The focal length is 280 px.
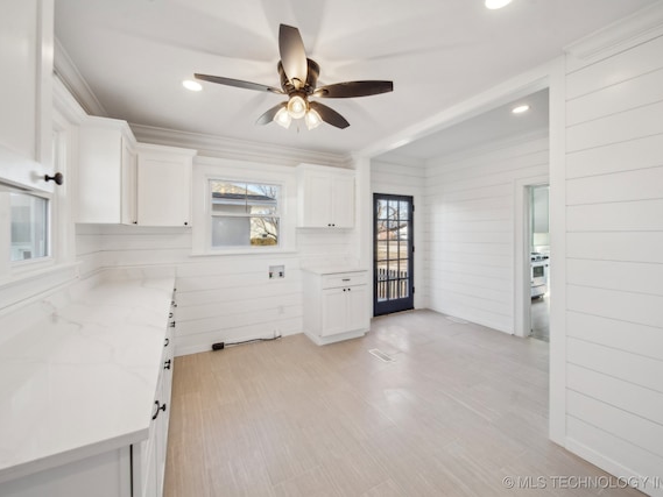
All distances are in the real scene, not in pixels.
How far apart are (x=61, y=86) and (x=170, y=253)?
1.90m

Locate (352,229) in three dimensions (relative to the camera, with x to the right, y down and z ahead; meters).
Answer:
(0.33, -0.29, 4.27)

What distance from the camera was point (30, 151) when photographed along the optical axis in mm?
822

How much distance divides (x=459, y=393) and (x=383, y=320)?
2.16 meters

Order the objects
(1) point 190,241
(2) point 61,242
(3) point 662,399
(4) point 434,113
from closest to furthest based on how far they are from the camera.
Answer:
(3) point 662,399 → (2) point 61,242 → (4) point 434,113 → (1) point 190,241

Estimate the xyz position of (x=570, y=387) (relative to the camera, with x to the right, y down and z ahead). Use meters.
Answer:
(1.60, 0.93, 1.79)

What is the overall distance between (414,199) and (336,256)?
200 centimetres

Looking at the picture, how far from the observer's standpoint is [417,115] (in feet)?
9.52

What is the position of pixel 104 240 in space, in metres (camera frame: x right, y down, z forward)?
(-2.38, -0.09, 3.01)

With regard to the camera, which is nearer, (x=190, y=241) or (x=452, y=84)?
(x=452, y=84)

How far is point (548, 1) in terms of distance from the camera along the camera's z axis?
4.74 feet

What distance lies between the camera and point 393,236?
5.00 meters

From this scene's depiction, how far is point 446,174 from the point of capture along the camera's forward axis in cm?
480

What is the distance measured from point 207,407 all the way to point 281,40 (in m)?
2.71

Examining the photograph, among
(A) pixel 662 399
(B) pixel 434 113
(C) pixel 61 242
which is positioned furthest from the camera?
(B) pixel 434 113

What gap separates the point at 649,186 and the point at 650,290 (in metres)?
0.58

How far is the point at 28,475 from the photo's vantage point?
664mm

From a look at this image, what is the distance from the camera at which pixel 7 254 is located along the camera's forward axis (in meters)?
1.40

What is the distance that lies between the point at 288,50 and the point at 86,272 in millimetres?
2443

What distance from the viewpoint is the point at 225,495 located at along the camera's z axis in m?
1.59

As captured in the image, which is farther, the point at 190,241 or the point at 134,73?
the point at 190,241

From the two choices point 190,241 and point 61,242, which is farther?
point 190,241

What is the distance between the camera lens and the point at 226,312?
11.8 ft
